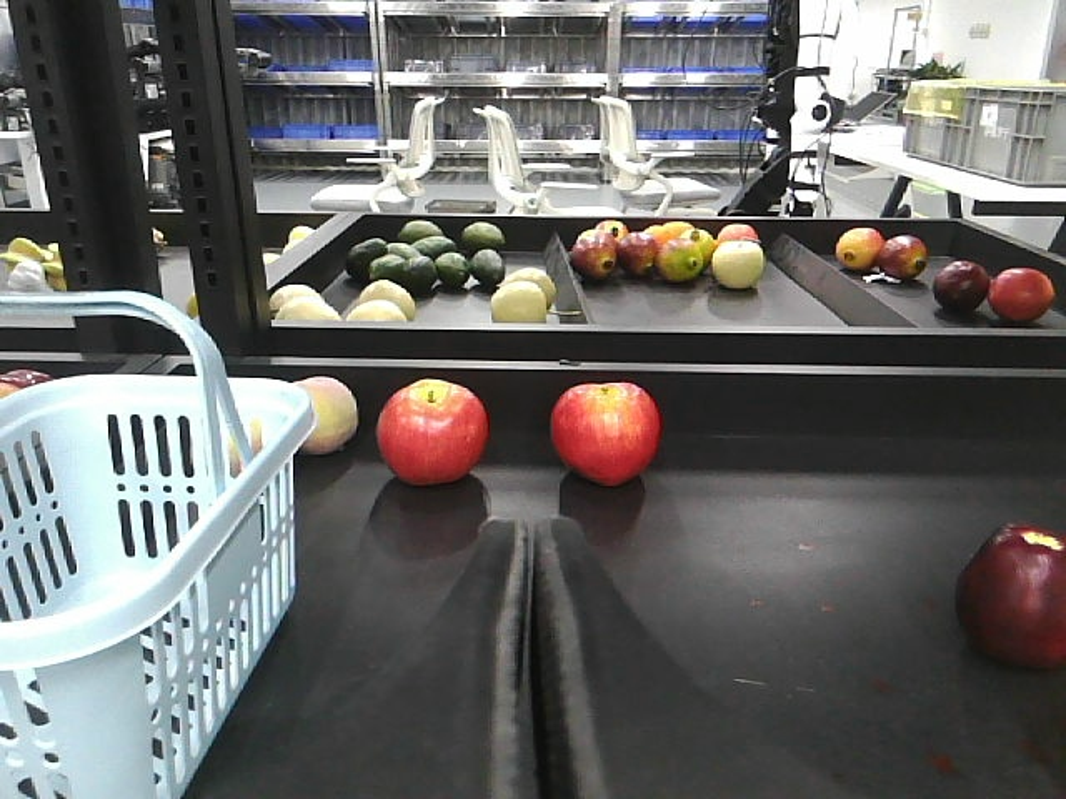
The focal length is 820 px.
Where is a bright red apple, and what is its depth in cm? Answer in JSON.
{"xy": [593, 262], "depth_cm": 134.8}
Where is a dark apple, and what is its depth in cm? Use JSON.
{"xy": [1011, 583], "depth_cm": 49.0}
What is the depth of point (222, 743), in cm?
45.4
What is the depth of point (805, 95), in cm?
213.1
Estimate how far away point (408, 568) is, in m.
0.614
